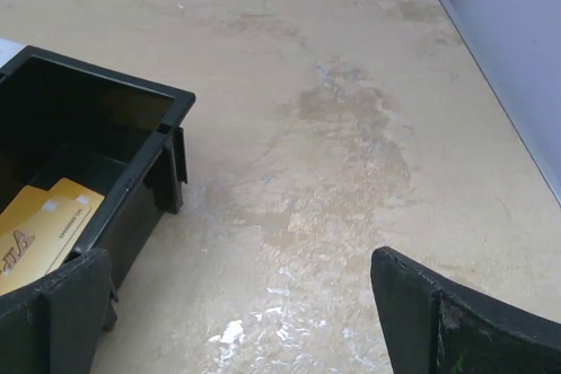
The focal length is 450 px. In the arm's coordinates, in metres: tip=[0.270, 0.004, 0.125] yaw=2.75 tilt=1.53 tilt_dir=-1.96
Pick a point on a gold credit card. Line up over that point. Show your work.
Gold credit card: at (26, 245)
Where the gripper would land: (235, 368)
Offset right in the picture: about -0.134 m
Offset up in the picture: about 0.072 m
Picture right, in the arm's axes = (cos(yaw), sin(yaw)) = (cos(2.75), sin(2.75)) = (-0.924, 0.382)
Picture up, in the arm's axes = (-sin(yaw), cos(yaw)) = (-0.382, -0.924)
Move = offset right * picture right + offset up * picture up = -0.134 * (-0.924, 0.382) + 0.072 * (-0.382, -0.924) = (0.096, -0.118) m
Goal = tip + move = (0.270, 0.004) + (0.096, -0.118) = (0.366, -0.114) m
Distance to move = sqrt(0.096^2 + (-0.118)^2) = 0.152 m
Already lined up (within 0.02 m)? 0.152 >= 0.02, so no
